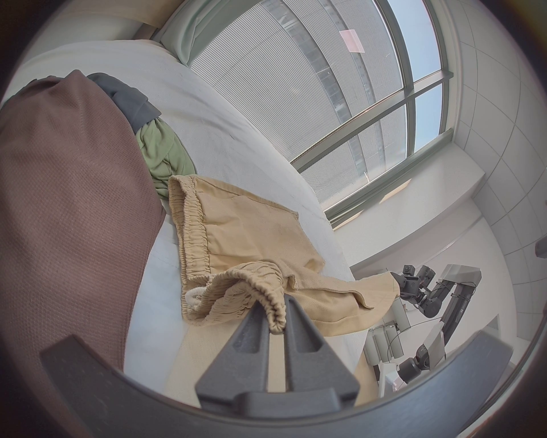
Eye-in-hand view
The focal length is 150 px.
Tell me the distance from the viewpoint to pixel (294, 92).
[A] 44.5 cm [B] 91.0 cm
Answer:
B
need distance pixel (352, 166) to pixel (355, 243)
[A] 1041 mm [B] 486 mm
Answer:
A
